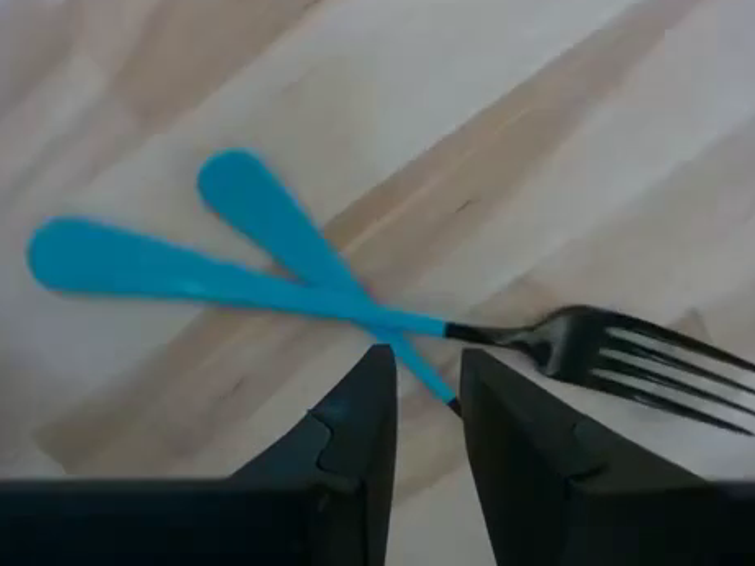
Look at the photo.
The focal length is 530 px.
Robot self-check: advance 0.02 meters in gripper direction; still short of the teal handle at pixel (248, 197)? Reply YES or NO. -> YES
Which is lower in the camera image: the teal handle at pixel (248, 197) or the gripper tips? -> the gripper tips
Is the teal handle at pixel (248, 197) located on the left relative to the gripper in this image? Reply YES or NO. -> YES
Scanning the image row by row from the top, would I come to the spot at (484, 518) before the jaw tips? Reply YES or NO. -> NO
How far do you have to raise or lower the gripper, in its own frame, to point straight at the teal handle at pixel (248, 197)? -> up 0.027 meters
